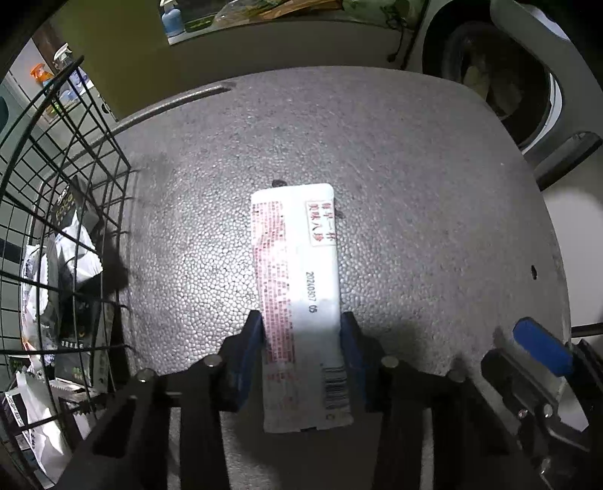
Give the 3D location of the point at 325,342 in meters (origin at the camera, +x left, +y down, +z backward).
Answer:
(-0.014, 0.047, -0.122)

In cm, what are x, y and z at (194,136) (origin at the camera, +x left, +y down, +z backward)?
(9.4, -10.8, -17.4)

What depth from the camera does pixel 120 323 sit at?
13.5cm

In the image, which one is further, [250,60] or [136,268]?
[250,60]

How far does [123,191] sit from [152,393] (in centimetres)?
18.4

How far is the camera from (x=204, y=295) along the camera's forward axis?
5.63 inches

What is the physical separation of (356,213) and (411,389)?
0.121 metres

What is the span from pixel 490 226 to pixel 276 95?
239 mm

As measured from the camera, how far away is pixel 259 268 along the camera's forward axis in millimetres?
130

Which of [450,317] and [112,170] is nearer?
[450,317]

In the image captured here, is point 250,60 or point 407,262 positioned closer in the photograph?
point 407,262

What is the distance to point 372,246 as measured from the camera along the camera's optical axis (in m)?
0.152

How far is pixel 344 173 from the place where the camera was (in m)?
0.166

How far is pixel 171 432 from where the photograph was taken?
0.116 meters

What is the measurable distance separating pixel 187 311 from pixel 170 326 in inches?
0.71

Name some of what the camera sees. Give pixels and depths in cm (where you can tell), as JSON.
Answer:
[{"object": "grey foam desk", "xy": [415, 189], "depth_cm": 16.5}, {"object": "long flat packet", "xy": [298, 302], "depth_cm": 12.6}, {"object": "wire basket", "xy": [75, 226]}]

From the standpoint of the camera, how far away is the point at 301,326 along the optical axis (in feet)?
0.405

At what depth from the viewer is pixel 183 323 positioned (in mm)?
138
